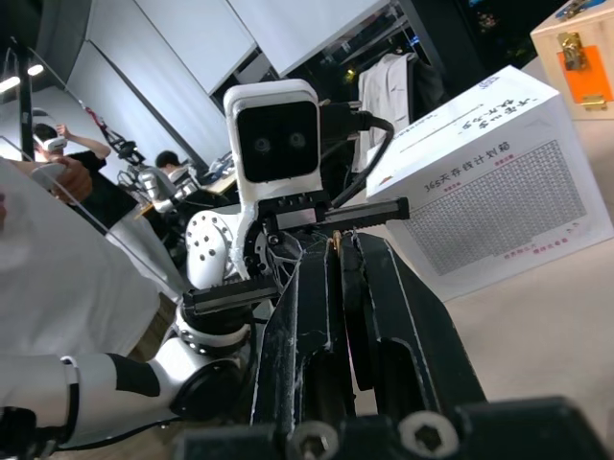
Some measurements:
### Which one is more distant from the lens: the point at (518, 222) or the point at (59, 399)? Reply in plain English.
The point at (518, 222).

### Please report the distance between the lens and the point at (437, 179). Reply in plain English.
Somewhere near 32.1 cm.

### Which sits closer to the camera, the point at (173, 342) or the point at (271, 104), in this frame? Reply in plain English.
Pretty sure it's the point at (271, 104).

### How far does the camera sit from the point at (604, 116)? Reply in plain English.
Its depth is about 44.3 cm.

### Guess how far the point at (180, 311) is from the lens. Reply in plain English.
Somewhere near 34.2 cm.

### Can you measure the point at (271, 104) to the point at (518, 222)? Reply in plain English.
My estimate is 24.8 cm.

